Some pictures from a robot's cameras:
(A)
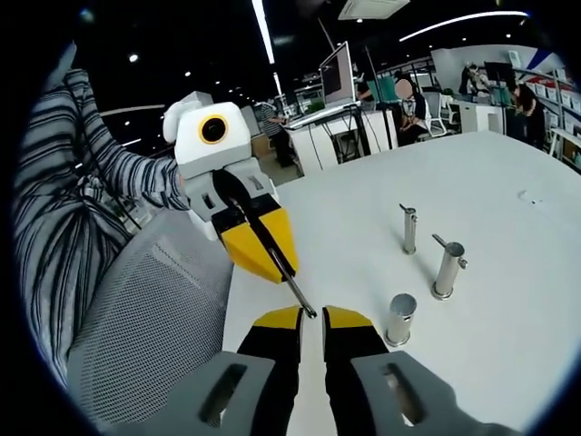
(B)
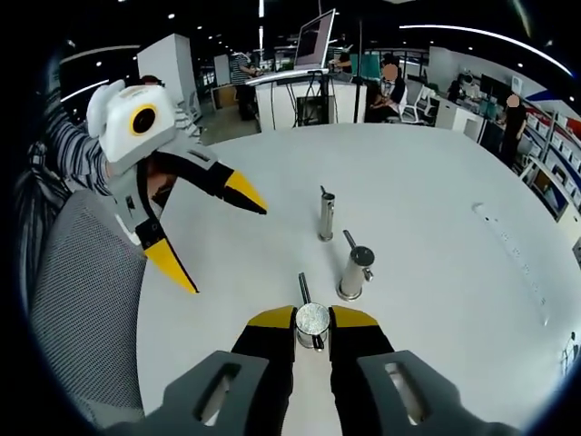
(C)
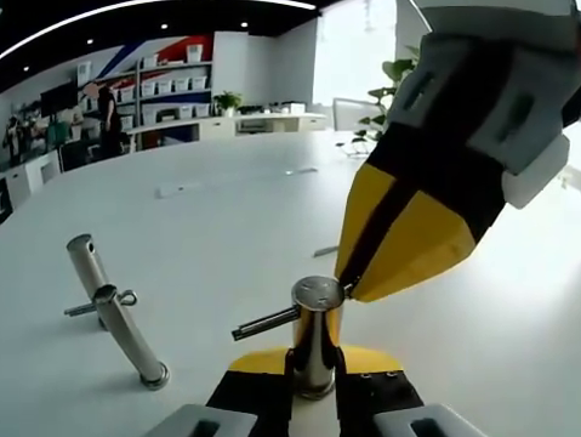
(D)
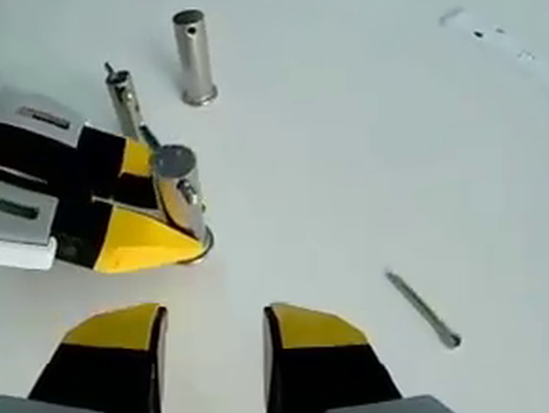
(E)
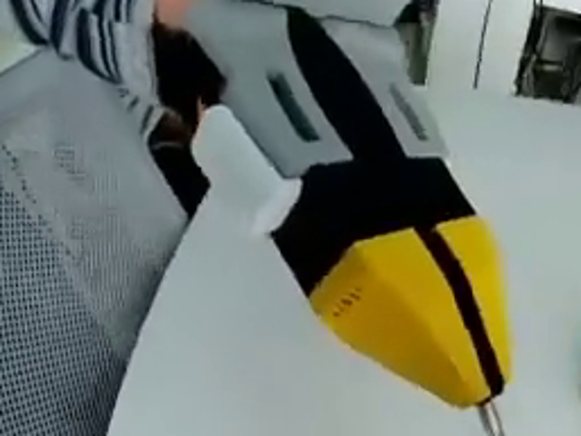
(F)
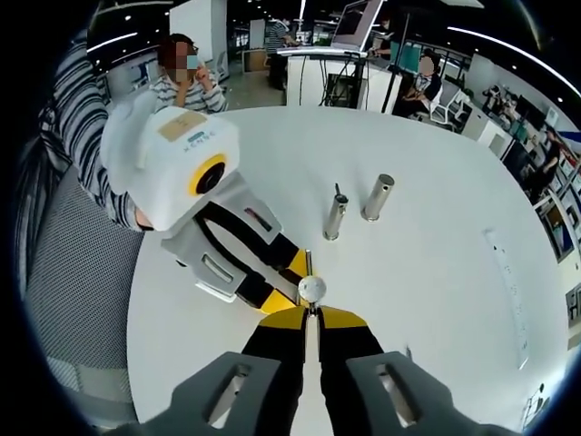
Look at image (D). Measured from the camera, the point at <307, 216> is 21.6 cm away.
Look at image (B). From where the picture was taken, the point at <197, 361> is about 12.8 cm away.
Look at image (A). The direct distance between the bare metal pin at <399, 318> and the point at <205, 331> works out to 24.0 cm.
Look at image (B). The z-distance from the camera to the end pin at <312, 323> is 9.9 cm.
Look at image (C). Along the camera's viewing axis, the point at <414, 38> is 200.7 cm out.
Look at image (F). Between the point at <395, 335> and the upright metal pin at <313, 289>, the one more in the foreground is the upright metal pin at <313, 289>.
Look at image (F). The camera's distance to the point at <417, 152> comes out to 36.3 cm.
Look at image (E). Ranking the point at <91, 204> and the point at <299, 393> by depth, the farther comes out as the point at <91, 204>.
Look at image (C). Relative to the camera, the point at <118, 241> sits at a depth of 24.2 cm.
